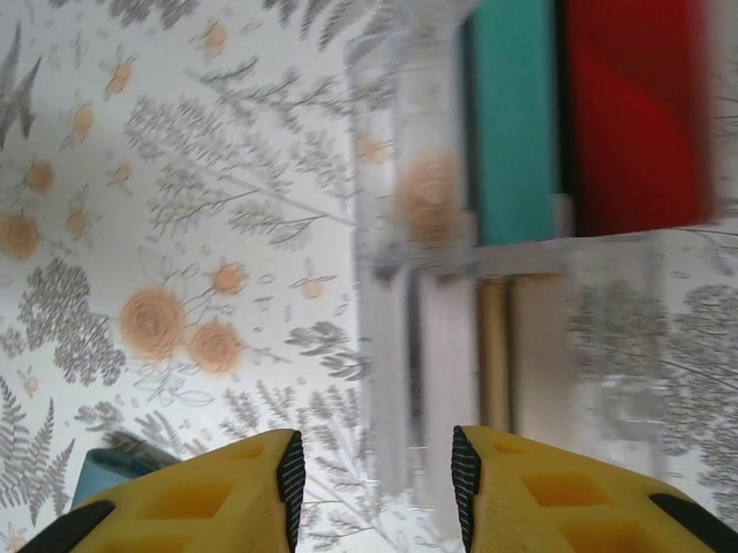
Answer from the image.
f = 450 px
depth to the point at (388, 250) (mm): 228
depth to the point at (415, 426) (mm): 226
depth to the point at (460, 414) (mm): 221
